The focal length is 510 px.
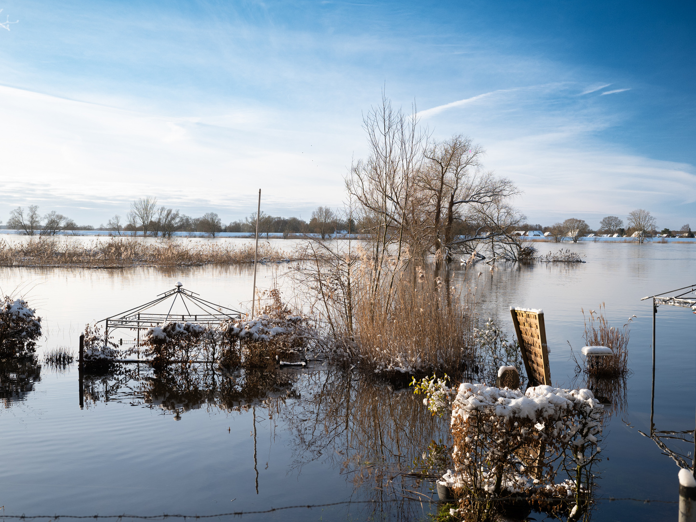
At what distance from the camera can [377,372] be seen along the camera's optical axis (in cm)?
921

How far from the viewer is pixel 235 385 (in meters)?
8.54

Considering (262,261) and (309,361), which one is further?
(262,261)

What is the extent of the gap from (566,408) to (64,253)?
36152 mm

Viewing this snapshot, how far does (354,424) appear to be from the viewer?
6.71m

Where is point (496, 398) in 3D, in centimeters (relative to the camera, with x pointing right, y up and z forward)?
(101, -93, 347)

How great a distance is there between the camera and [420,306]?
9.18 metres

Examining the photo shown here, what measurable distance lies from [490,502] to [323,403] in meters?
4.21

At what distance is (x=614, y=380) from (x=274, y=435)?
6111 millimetres

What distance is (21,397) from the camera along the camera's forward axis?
768 centimetres

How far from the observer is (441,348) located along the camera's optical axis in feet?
29.8

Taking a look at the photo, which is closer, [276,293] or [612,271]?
[276,293]

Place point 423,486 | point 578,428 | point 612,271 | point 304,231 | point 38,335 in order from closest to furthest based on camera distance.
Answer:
1. point 578,428
2. point 423,486
3. point 38,335
4. point 304,231
5. point 612,271

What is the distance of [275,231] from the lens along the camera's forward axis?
6136 cm

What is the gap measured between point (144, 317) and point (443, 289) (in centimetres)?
822

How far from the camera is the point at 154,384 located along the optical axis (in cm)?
858

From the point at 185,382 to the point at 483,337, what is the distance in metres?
5.73

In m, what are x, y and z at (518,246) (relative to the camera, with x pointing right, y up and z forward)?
(13.38, 1.15, 39.98)

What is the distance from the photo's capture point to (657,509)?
14.3 ft

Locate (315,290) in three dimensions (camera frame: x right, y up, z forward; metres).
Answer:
(-0.73, -0.66, 11.51)

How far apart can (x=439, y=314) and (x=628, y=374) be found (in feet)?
11.8

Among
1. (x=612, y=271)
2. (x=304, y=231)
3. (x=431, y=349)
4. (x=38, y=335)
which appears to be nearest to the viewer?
(x=431, y=349)

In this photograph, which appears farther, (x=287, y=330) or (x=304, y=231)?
(x=304, y=231)
